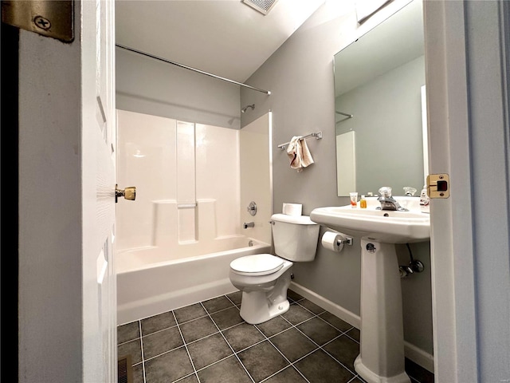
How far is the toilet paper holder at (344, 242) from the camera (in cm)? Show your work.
Edge pixels: (337, 241), (353, 241)
Real span ≈ 10.8 cm
Apparent span = 353 - 337 = 16 px
Focal length ≈ 200 px
Depth = focal length * real span / apparent span = 200 * 10.8 / 16 = 135.0 cm
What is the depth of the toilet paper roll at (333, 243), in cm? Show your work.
Edge pixels: (321, 240), (345, 240)
Real span ≈ 15.3 cm
Apparent span = 345 - 321 = 24 px
Depth = focal length * real span / apparent span = 200 * 15.3 / 24 = 127.5 cm
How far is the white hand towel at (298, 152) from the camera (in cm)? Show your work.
Edge pixels: (293, 136), (304, 168)
Real span ≈ 27.4 cm
Apparent span = sqrt((304 - 293)^2 + (168 - 136)^2) = 34 px
Depth = focal length * real span / apparent span = 200 * 27.4 / 34 = 161.2 cm
